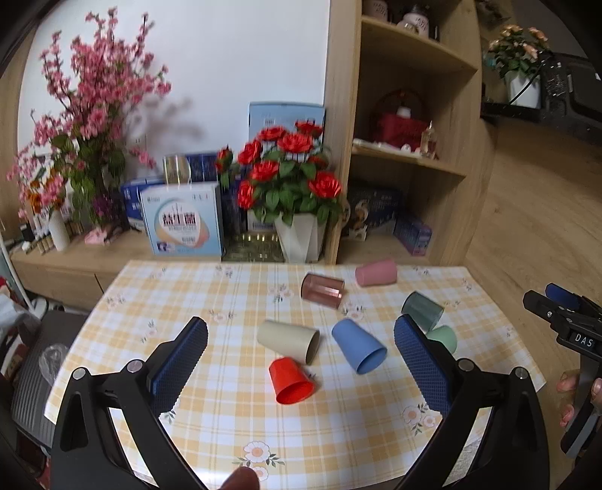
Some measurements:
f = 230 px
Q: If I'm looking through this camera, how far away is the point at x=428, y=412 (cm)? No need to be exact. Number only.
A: 30
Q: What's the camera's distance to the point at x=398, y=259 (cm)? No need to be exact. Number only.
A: 82
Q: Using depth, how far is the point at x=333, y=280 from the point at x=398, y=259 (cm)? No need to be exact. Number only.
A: 41
